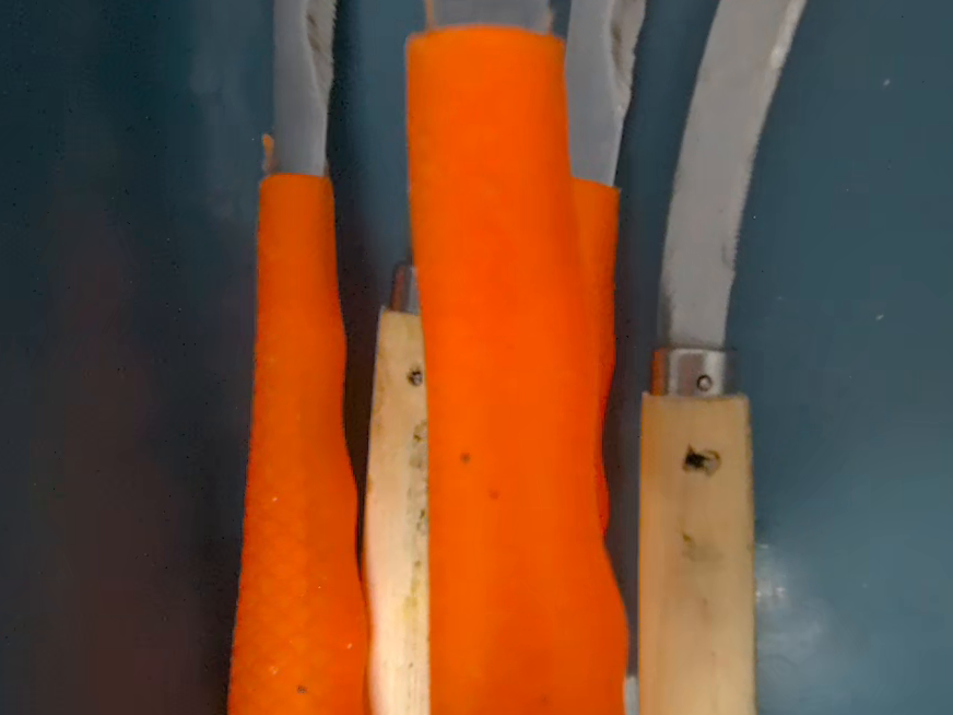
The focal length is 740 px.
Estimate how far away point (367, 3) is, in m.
0.146
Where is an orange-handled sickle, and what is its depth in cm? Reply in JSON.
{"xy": [295, 689], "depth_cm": 13.2}
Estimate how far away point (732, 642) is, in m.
0.132
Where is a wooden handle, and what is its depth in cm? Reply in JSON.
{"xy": [696, 434], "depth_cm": 13.1}
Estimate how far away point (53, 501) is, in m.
0.113
